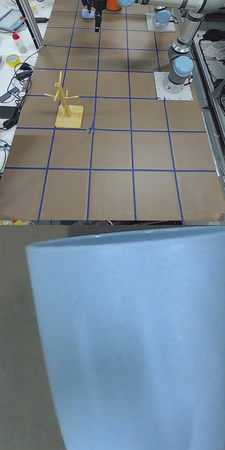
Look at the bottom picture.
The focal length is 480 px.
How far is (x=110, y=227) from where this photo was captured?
0.709ft

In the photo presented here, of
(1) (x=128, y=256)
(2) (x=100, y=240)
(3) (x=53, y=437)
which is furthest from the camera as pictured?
(3) (x=53, y=437)

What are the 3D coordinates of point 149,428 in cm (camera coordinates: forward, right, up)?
(17.3, 1.3, -3.2)

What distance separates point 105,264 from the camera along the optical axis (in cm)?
16.1

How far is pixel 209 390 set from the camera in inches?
7.06

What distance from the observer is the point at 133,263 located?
160mm

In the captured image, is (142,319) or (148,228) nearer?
(142,319)

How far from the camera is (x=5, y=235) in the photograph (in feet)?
0.69

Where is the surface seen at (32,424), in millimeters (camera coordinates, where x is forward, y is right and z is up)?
(225, -37, -41)

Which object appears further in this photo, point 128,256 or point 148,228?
point 148,228

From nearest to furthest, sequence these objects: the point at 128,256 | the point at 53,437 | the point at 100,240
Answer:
1. the point at 128,256
2. the point at 100,240
3. the point at 53,437

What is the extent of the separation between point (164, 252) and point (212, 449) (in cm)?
8.1

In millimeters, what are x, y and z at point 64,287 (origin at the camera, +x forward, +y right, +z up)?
(168, -17, 18)

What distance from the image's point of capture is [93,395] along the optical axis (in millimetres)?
174

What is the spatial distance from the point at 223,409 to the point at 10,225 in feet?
0.39

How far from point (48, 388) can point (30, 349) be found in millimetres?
20

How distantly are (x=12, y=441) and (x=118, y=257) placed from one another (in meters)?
0.11

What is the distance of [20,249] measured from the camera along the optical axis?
0.697ft

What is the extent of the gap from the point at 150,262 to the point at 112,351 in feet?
0.11

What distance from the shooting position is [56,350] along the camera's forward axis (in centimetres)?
17.9

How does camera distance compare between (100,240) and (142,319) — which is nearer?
(142,319)

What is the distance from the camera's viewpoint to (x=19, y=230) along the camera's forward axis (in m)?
0.21
